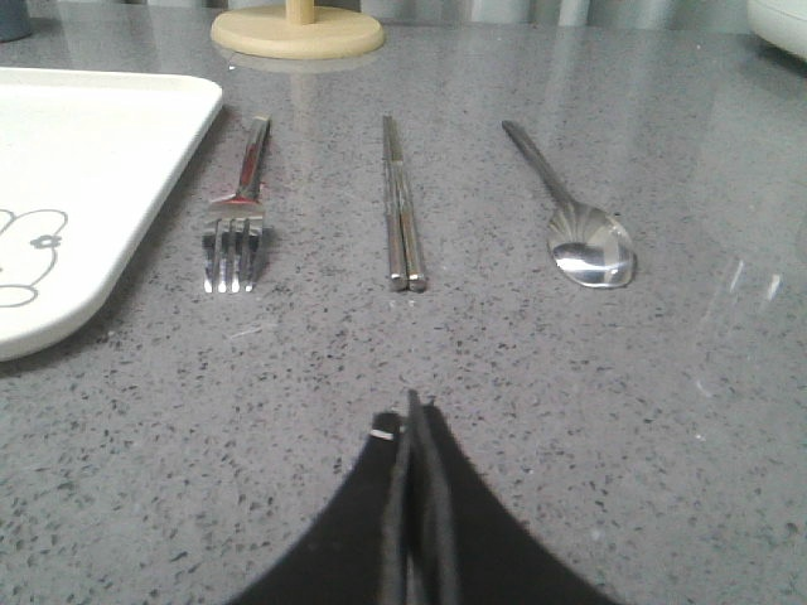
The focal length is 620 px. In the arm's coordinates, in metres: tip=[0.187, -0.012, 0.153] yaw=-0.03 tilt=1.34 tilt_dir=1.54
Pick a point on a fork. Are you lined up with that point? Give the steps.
Fork: pixel (233, 223)
Going straight down, the gripper lands at: (416, 597)
Offset right in the image ~ -0.071 m
Offset up in the image ~ 0.144 m
Image right, in the arm's axes = (cos(yaw), sin(yaw)) = (cos(-0.03), sin(-0.03)) = (1.000, -0.030)
Image up, in the arm's axes = (-sin(yaw), cos(yaw)) = (0.030, 1.000)
Move = offset right * image right + offset up * image up = -0.071 * (1.000, -0.030) + 0.144 * (0.030, 1.000) = (-0.067, 0.146) m
Target = tip + move = (0.187, -0.012) + (-0.067, 0.146) = (0.120, 0.134) m
Distance to move = sqrt((-0.067)**2 + 0.146**2) = 0.161 m
Lined up (within 0.02 m)? 0.161 >= 0.02, so no
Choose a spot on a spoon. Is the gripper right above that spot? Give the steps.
Spoon: pixel (589, 245)
Going straight down, the gripper lands at: (416, 597)
Offset right in the image ~ 0.079 m
Offset up in the image ~ 0.159 m
Image right, in the arm's axes = (cos(yaw), sin(yaw)) = (cos(-0.03), sin(-0.03)) = (1.000, -0.030)
Image up, in the arm's axes = (-sin(yaw), cos(yaw)) = (0.030, 1.000)
Move = offset right * image right + offset up * image up = 0.079 * (1.000, -0.030) + 0.159 * (0.030, 1.000) = (0.084, 0.157) m
Target = tip + move = (0.187, -0.012) + (0.084, 0.157) = (0.271, 0.145) m
Distance to move = sqrt(0.084**2 + 0.157**2) = 0.178 m
Lined up (within 0.02 m)? 0.178 >= 0.02, so no
